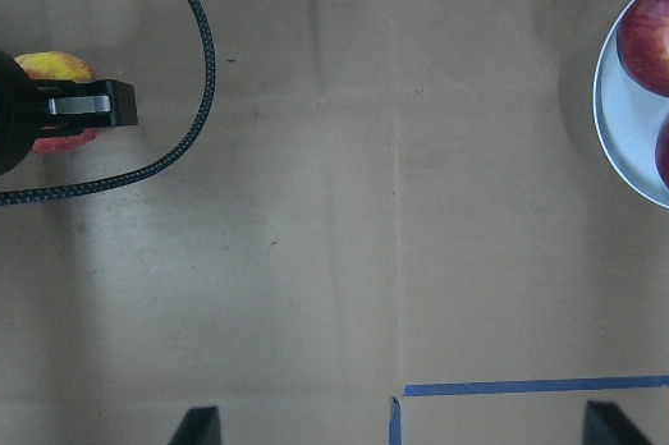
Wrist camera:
Input: State the gripper-frame displacement from the fingertips to the plate at pixel <631, 114>.
a) 19 cm to the left; 9 cm down; 29 cm forward b) 19 cm to the left; 9 cm up; 29 cm forward c) 19 cm to the right; 9 cm down; 29 cm forward d) 19 cm to the right; 9 cm up; 29 cm forward
Output: d)
